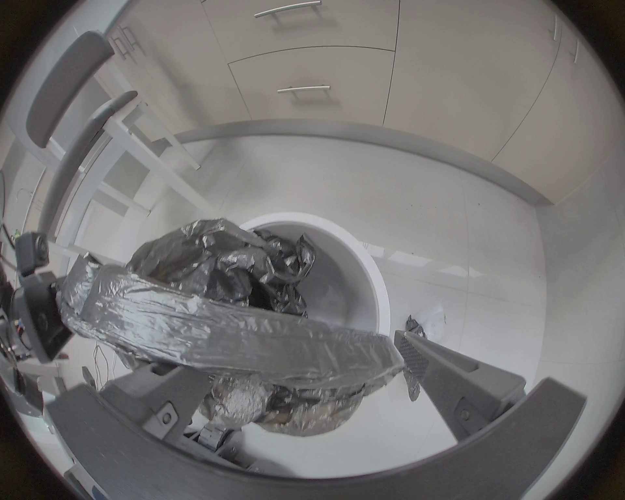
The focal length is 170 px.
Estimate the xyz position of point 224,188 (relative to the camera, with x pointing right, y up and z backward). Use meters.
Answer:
(-0.325, 0.227, -0.560)

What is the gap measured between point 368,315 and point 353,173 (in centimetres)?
45.8

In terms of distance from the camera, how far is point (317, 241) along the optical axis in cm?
21.9

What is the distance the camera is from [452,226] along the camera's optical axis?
1.341 feet

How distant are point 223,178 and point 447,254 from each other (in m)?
0.797

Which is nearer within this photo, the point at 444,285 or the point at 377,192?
the point at 444,285

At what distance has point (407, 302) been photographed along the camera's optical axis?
1.218 ft

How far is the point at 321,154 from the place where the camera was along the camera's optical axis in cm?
54.5

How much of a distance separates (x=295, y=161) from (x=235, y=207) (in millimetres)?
261

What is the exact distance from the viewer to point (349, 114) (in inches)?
16.07

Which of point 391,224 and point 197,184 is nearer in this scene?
point 391,224

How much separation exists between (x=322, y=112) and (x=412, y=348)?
1.930 ft

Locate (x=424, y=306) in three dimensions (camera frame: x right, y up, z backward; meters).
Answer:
(0.279, -0.140, -0.360)

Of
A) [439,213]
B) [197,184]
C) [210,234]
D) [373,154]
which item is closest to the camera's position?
[210,234]

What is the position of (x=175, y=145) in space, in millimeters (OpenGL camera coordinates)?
(-540, 412, -483)

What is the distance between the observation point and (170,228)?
54.3 centimetres

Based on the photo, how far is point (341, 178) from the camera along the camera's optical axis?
502 millimetres

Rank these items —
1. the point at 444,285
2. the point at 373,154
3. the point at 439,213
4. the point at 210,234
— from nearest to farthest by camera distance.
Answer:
the point at 210,234 → the point at 444,285 → the point at 439,213 → the point at 373,154

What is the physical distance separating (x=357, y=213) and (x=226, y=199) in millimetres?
442

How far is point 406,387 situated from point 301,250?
414 mm

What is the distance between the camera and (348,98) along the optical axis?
35.8cm

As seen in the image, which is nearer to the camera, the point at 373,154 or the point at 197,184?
the point at 373,154

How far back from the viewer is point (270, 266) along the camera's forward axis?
0.172 metres
